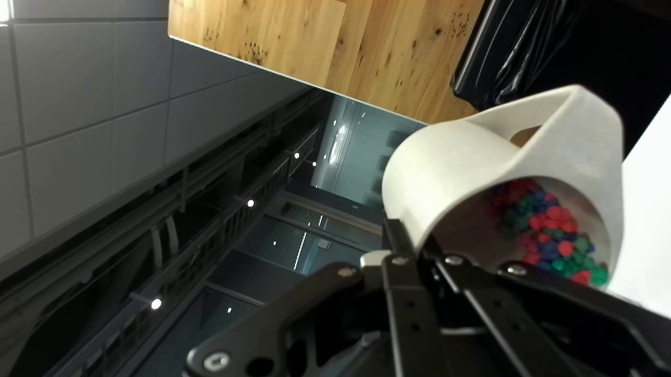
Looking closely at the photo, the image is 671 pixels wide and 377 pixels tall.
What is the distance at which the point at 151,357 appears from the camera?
3973mm

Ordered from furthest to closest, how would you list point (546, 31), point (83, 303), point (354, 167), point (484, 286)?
point (354, 167) → point (83, 303) → point (546, 31) → point (484, 286)

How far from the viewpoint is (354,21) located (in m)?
1.741

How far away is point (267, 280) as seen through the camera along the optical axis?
16.872ft

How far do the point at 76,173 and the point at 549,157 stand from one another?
2.644m

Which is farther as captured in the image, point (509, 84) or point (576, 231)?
point (509, 84)

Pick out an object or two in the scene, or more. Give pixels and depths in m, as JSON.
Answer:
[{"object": "cup", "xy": [456, 162], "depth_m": 0.156}]

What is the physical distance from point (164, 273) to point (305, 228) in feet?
8.491

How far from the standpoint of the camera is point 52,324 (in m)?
2.973

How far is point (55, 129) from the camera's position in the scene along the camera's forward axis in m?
2.003

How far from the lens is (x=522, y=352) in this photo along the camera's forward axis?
78 millimetres

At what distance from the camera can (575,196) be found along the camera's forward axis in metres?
0.173

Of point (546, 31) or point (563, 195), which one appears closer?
point (563, 195)

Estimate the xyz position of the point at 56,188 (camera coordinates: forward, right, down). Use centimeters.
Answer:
(215.5, -157.5, -1.4)

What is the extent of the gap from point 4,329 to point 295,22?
2484mm

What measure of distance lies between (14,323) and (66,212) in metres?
0.787

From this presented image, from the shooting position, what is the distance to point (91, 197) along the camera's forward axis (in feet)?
8.013

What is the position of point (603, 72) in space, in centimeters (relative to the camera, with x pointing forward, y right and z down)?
(150.3, 103.5, -46.4)
